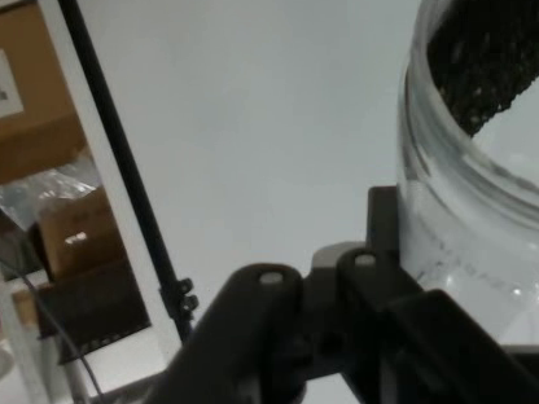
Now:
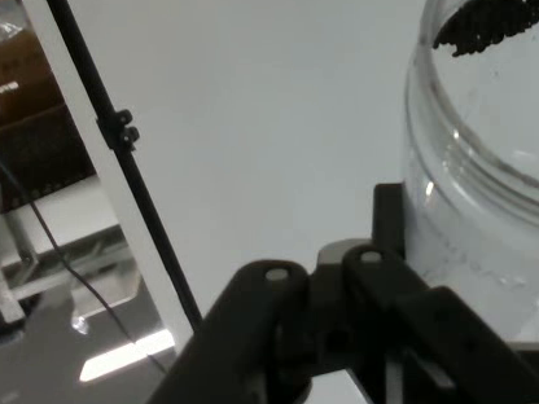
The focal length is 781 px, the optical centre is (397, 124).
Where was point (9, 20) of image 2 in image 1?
[84, 180]
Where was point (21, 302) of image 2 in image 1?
out of view
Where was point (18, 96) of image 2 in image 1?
[85, 247]
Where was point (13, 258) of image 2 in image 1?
[66, 401]
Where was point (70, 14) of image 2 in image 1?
[141, 187]
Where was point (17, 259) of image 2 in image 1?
[70, 402]
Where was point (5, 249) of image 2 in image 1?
[59, 392]
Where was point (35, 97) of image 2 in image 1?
[101, 247]
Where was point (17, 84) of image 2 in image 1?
[85, 235]
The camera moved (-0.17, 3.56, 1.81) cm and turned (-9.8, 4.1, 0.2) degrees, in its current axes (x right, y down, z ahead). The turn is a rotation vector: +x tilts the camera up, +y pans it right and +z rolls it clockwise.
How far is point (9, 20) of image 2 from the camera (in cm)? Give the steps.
In image 1: (84, 180)
Lens distortion: too large to triangulate
Depth ≈ 118.1 cm
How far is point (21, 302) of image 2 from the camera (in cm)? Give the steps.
In image 1: out of view, so can't triangulate
Depth ≈ 316.8 cm
